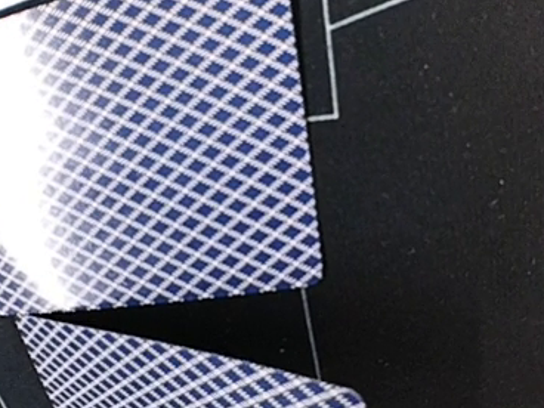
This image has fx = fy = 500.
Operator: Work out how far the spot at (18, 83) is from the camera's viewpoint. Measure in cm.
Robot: 8.8 centimetres
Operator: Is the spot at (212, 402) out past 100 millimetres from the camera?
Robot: nope
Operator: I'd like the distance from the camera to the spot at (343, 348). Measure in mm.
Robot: 104 millimetres
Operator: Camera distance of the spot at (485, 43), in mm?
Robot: 82 millimetres
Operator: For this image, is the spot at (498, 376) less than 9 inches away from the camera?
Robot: yep
